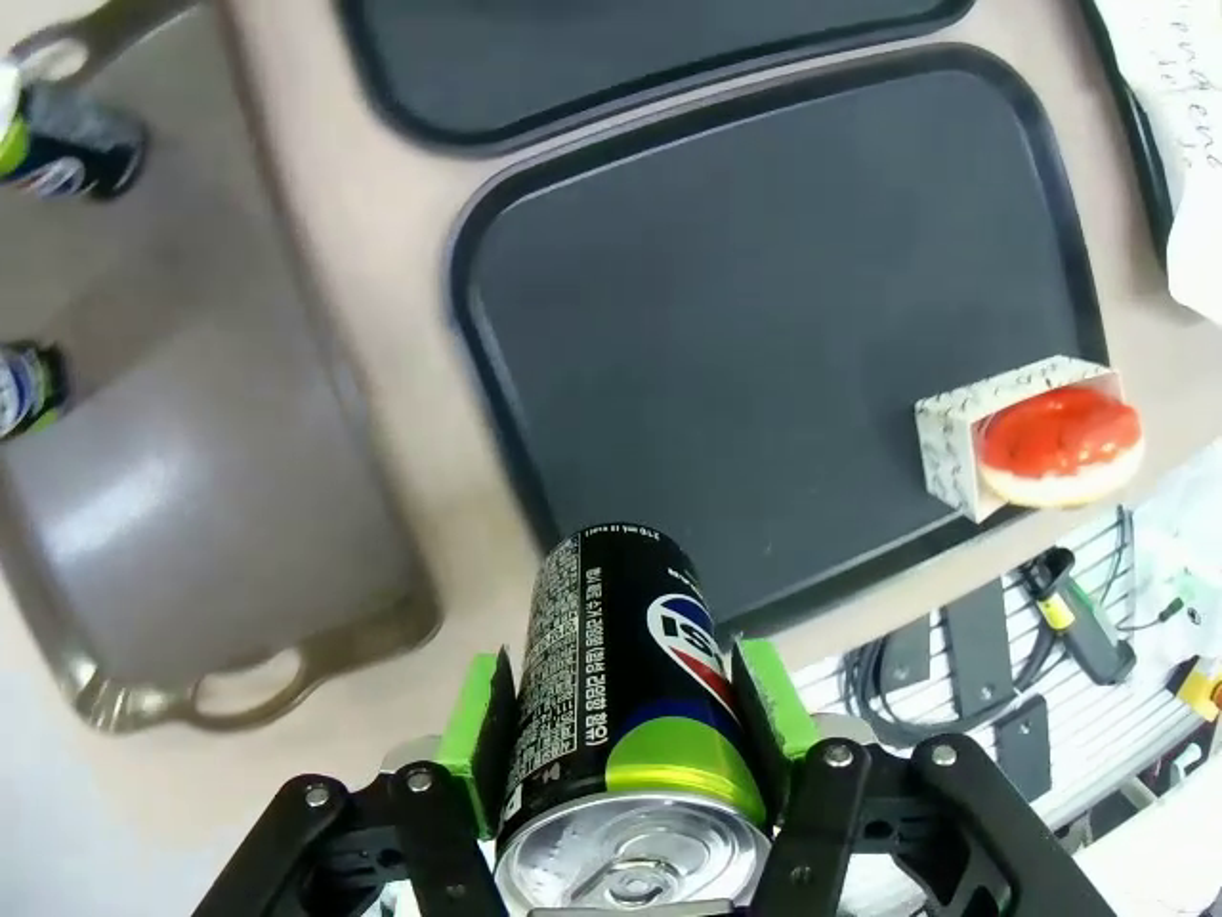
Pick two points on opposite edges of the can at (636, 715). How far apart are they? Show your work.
Physical size ~ 3.9 cm
Edges: (520, 720), (736, 712)
Apparent size = sqrt((736 - 520)**2 + (720 - 712)**2) = 216 px
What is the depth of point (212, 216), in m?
0.284
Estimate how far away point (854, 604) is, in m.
0.378
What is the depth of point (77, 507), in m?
0.318
